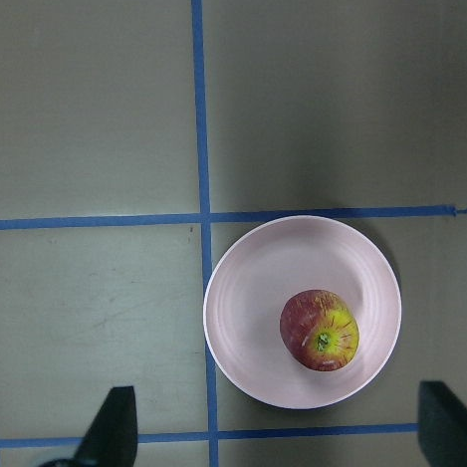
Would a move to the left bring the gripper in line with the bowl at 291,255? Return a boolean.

false

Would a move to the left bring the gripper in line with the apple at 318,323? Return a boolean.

false

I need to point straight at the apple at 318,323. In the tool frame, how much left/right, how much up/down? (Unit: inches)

right 2.3 inches / down 2.1 inches

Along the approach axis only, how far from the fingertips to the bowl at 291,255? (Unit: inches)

around 12.3 inches

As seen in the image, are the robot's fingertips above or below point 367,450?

above

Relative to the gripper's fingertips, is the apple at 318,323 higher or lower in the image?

higher

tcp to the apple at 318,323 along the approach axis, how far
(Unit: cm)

around 24.7 centimeters

